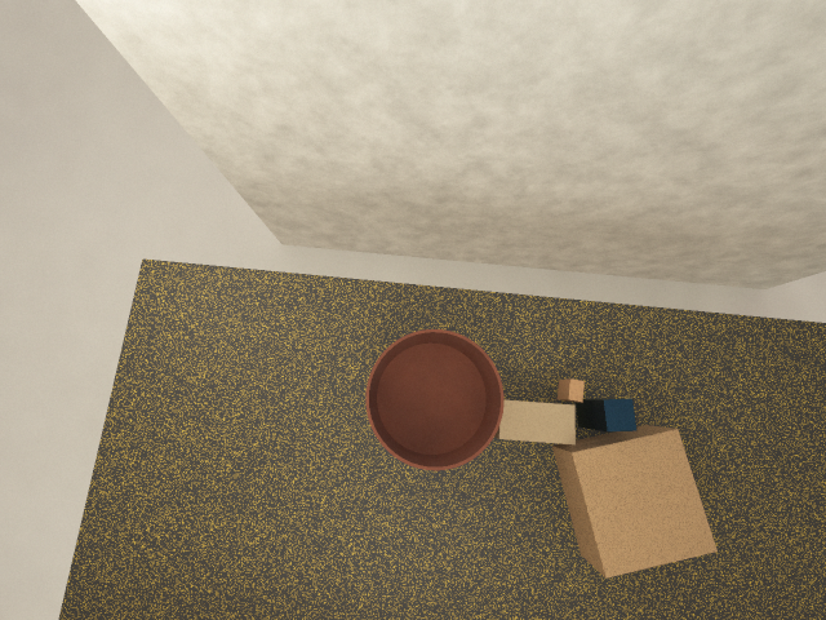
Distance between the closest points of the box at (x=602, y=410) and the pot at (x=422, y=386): 15.0 cm
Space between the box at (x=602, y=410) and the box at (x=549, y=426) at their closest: 2.5 cm
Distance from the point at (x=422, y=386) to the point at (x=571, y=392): 24.6 cm
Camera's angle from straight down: 12 degrees
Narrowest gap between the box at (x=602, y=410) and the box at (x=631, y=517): 1.3 cm
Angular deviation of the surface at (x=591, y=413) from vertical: 0 degrees
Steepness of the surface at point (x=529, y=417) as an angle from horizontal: 0 degrees
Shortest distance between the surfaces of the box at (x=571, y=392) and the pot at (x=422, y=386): 11.9 cm
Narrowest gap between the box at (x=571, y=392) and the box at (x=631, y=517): 6.5 cm
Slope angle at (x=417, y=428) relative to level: 0 degrees
